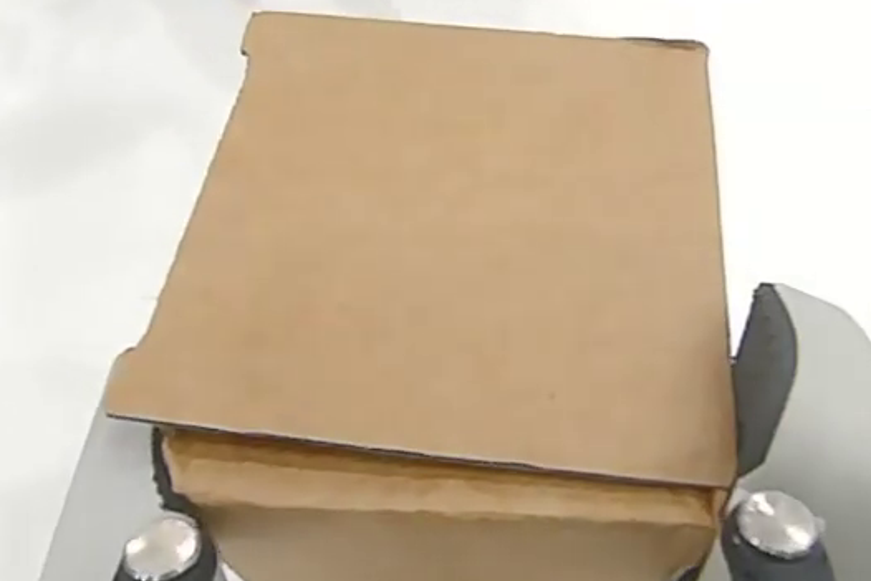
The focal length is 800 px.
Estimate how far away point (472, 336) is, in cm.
10.1
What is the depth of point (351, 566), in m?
0.113
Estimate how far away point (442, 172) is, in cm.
11.6
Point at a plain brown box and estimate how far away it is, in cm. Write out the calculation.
Pixel: (433, 358)
Edge pixels: (158, 305), (728, 348)
Apparent size = √((728 - 158)² + (348 - 305)²) = 572 px
Physical size ≈ 7.3 cm
Distance from the camera = focal length · physical size / apparent size = 800 · 7.3 / 572 = 10.2 cm
